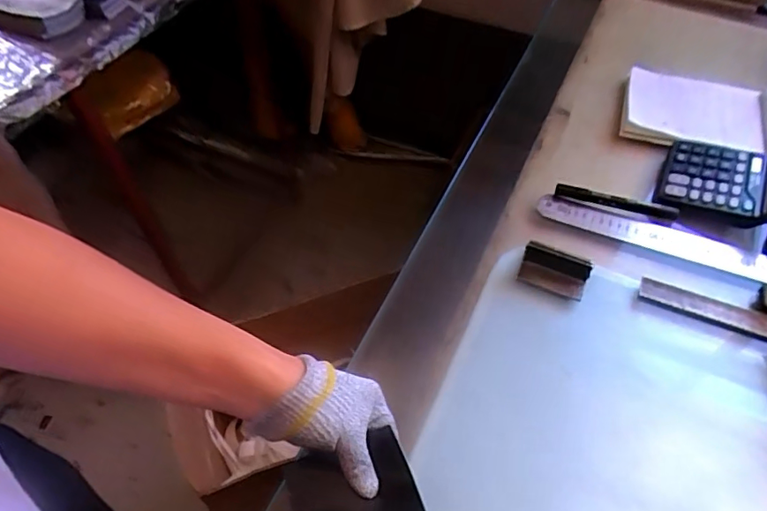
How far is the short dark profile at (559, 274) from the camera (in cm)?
57.7
